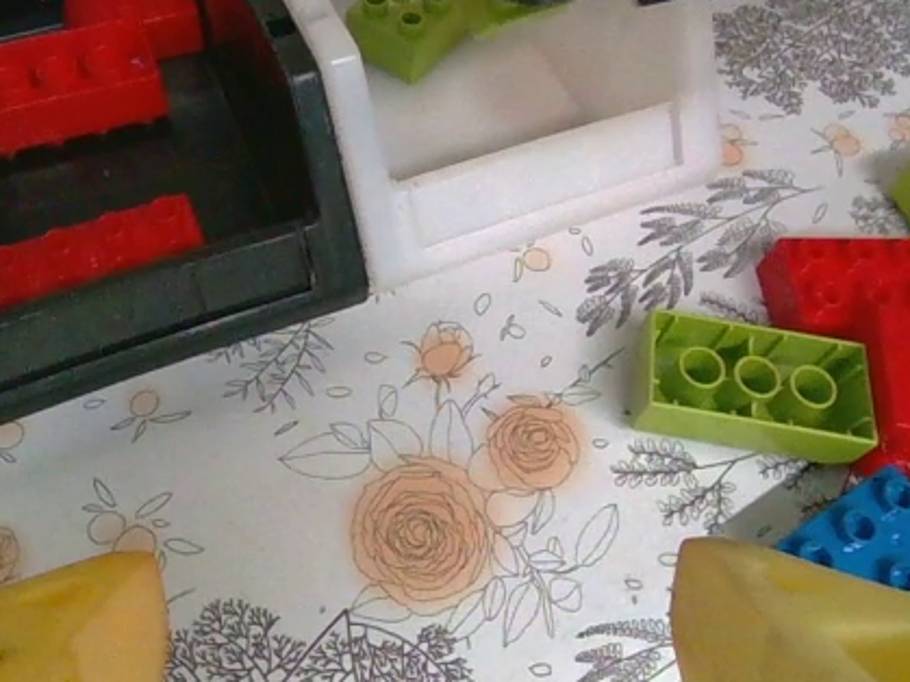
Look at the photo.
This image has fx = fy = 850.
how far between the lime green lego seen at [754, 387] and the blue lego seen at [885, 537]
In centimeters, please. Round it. Roughly 5cm
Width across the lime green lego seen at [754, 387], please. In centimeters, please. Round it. Roughly 4cm
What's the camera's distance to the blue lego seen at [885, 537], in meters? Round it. Roughly 0.22m
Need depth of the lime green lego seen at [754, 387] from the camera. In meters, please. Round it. Roughly 0.25m
